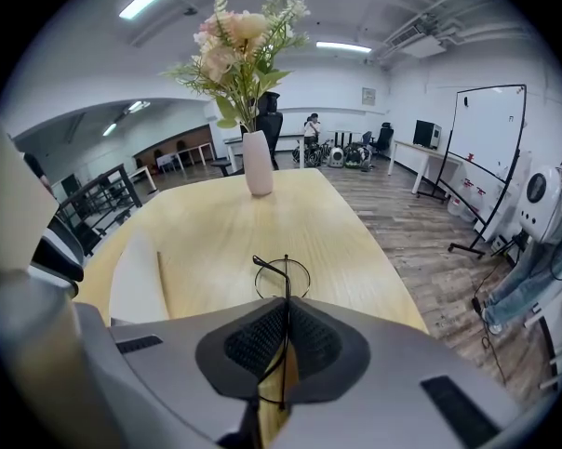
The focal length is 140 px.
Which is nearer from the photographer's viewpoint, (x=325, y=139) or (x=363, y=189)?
(x=363, y=189)

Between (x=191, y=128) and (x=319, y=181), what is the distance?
5.97 m

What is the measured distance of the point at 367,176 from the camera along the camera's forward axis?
2.56 m

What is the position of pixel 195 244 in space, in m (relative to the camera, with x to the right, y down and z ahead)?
(-0.136, 0.030, 0.207)

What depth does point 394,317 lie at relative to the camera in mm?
93

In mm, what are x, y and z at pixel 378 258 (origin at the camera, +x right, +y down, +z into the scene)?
(119, 42, 149)

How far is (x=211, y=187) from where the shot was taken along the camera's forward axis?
0.41 metres

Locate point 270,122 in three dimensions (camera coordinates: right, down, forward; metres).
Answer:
(-0.097, -0.864, 1.053)

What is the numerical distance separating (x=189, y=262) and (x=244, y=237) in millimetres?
87

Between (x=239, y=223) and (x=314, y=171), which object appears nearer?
(x=239, y=223)

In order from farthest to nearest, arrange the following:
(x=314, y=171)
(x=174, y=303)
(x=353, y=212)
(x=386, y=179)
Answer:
(x=386, y=179)
(x=314, y=171)
(x=353, y=212)
(x=174, y=303)

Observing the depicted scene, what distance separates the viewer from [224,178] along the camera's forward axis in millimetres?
474

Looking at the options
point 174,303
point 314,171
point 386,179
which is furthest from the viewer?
point 386,179

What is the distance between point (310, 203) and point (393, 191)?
2566mm

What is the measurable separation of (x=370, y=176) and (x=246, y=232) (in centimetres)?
316.7

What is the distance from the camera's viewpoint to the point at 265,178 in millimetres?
289

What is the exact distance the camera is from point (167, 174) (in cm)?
452.7

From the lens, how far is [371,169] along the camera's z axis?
2.90m

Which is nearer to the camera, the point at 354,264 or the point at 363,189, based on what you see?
the point at 354,264

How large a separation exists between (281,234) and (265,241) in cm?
2.5

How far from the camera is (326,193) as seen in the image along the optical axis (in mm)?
299

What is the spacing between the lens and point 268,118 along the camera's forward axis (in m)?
1.01

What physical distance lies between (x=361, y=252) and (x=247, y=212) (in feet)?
0.67
